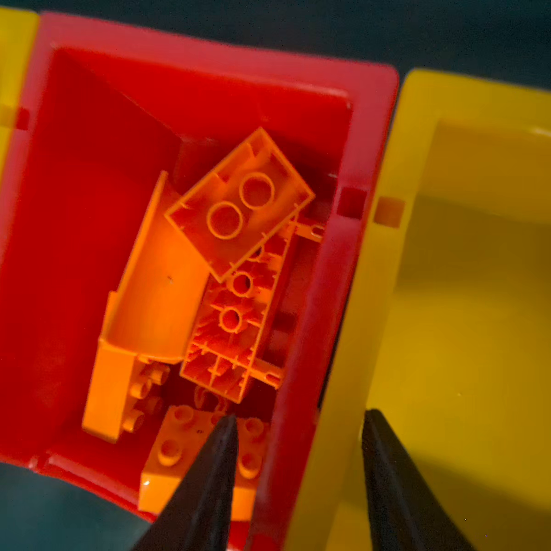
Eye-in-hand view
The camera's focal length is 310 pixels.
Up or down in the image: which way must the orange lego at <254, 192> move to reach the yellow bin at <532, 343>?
down
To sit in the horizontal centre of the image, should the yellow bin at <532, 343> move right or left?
left
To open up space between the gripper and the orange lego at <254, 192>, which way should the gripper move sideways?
right
